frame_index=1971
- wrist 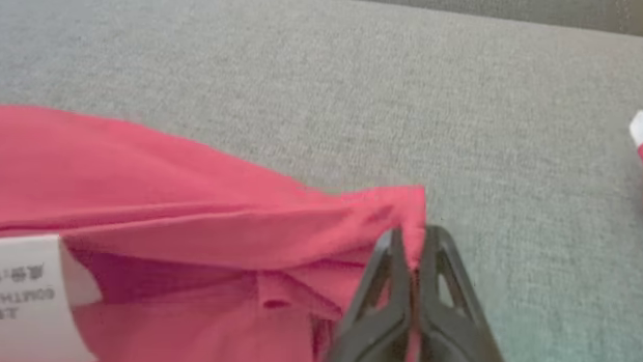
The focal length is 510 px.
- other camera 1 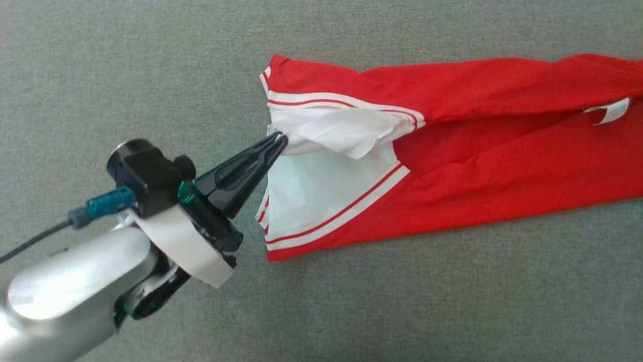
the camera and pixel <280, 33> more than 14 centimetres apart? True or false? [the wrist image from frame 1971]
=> true
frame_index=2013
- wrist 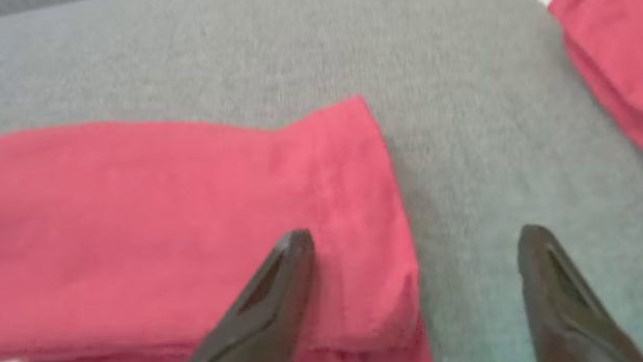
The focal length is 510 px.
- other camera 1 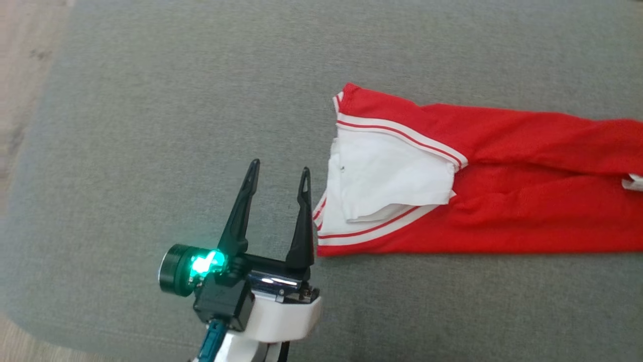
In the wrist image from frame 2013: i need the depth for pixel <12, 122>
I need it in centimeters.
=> 19.6
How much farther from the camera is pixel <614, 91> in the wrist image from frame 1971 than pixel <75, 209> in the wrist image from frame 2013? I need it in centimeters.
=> 7.5
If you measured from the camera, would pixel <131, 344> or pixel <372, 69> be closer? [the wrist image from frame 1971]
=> pixel <131, 344>
